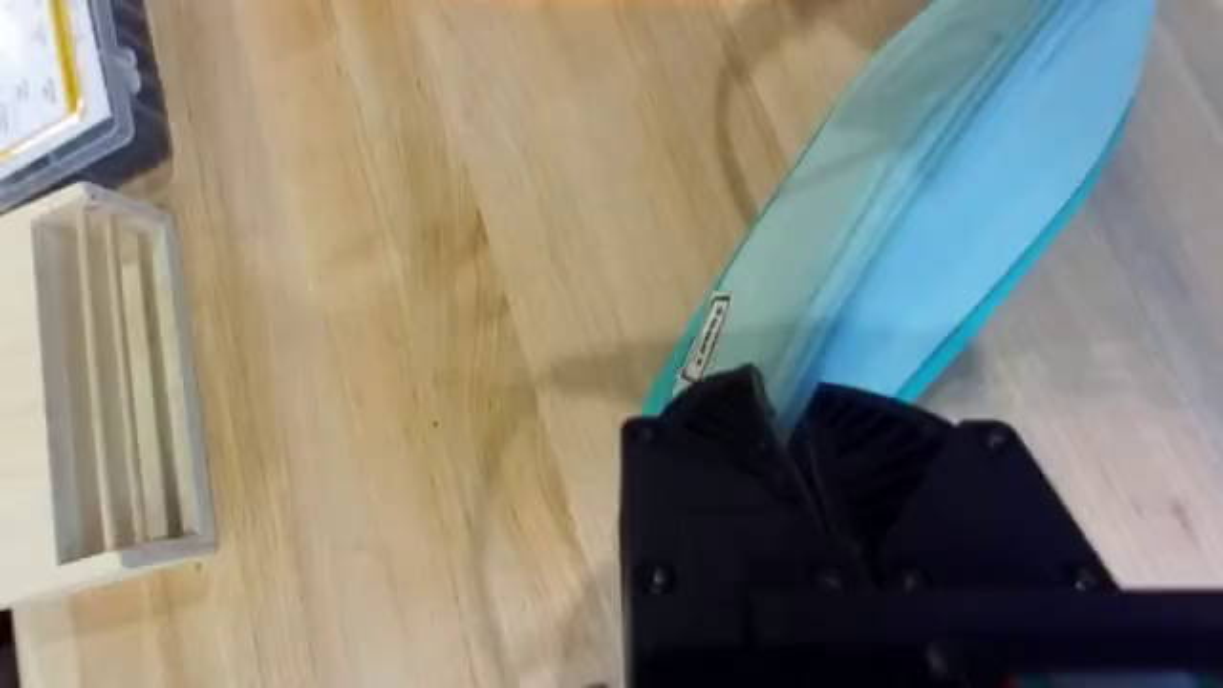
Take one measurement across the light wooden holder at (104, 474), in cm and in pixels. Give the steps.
Real span ≈ 18.7 cm
Opposite edges: (107, 192), (107, 580)
Apparent span = 580 − 192 = 388 px
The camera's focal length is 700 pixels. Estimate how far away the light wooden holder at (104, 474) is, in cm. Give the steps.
Depth = focal length × real span ÷ apparent span = 700 × 18.7 ÷ 388 = 33.7 cm
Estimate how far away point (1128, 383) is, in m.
0.252
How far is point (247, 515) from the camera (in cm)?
33.9
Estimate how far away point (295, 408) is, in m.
0.343
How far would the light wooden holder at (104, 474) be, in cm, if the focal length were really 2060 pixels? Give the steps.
Depth = focal length × real span ÷ apparent span = 2060 × 18.7 ÷ 388 = 99.3 cm
